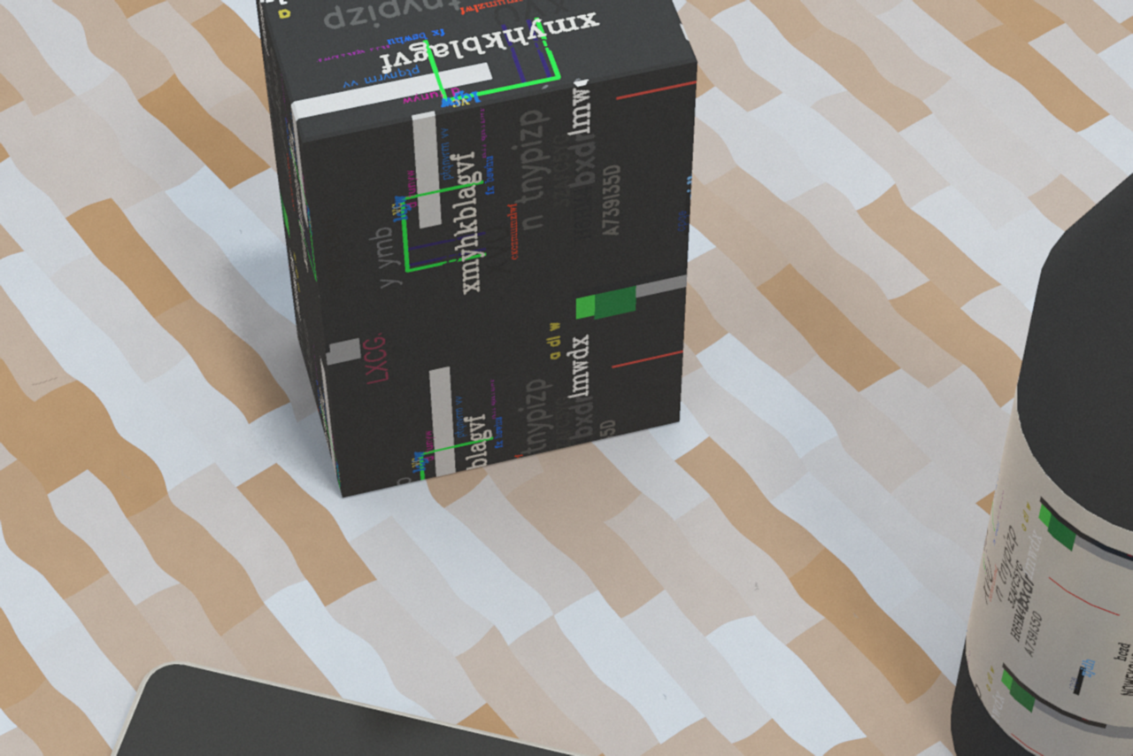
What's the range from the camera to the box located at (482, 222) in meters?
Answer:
The depth is 0.766m.
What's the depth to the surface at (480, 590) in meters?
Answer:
Looks like 0.829m.
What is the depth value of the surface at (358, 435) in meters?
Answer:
Approximately 0.825m.
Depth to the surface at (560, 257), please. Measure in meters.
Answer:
About 0.786m.
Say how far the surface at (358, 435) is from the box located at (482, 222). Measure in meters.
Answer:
Approximately 0.090m.
